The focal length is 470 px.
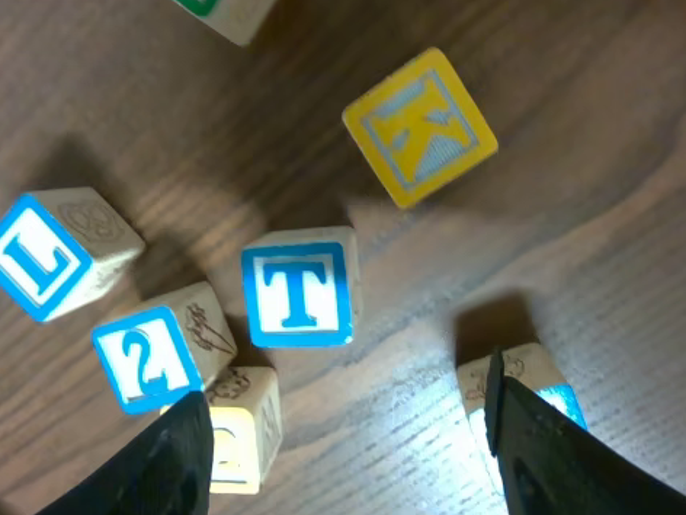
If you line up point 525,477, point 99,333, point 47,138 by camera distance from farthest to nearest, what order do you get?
point 47,138
point 99,333
point 525,477

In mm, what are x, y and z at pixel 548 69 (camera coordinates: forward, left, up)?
(144, -63, 58)

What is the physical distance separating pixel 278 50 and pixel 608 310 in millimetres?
138

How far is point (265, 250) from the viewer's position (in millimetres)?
134

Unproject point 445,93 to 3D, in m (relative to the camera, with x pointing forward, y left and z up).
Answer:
(0.119, -0.026, 0.041)

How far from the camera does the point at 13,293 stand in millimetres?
147

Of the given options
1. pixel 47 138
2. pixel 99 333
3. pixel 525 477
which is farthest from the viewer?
pixel 47 138

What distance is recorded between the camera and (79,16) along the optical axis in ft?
0.528

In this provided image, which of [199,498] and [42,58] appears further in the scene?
[42,58]

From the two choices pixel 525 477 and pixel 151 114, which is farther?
pixel 151 114

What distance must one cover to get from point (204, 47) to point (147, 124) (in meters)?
0.033

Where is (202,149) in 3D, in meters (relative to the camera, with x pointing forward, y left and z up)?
(0.163, 0.049, 0.038)

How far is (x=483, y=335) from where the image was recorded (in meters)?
0.161

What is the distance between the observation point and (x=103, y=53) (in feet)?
0.532

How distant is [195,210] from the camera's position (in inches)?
6.58

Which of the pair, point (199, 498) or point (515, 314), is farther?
point (515, 314)

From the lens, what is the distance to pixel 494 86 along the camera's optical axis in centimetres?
14.7

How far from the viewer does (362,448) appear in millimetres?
175

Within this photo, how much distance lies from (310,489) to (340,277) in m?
0.098

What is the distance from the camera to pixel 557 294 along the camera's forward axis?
0.155 metres

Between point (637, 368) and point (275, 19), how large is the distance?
166 millimetres

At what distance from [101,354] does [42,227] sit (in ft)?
0.140

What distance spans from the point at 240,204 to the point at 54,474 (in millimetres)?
142
